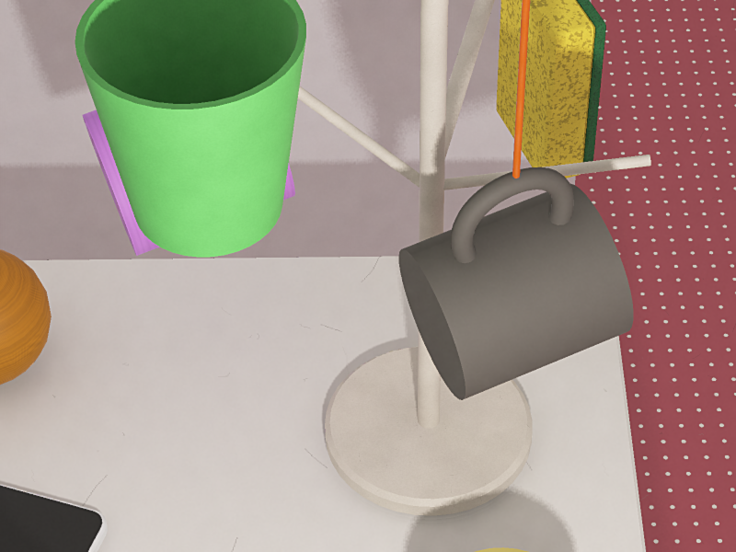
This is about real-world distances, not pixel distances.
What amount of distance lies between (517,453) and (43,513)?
0.854 feet

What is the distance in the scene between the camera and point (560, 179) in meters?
0.824

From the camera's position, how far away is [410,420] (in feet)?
3.495

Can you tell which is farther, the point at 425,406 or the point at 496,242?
the point at 425,406

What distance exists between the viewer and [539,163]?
1085 millimetres

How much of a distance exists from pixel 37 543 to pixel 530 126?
0.359m

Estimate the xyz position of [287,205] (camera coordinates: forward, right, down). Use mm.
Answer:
(1494, -63, -55)

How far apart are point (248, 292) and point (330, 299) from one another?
5.0 centimetres

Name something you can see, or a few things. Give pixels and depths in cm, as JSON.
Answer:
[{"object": "mug", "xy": [516, 283], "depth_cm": 83.2}]

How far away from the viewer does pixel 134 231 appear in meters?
1.001

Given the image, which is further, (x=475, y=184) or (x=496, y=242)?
(x=475, y=184)

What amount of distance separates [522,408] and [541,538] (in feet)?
0.265

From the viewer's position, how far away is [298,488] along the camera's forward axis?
105.1 cm

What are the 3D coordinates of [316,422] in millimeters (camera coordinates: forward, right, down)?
(1084, -30, 83)

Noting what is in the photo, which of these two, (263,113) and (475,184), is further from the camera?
(475,184)

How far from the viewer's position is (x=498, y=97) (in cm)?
112.4

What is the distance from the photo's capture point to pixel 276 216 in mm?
751

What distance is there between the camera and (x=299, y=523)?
1.035 meters
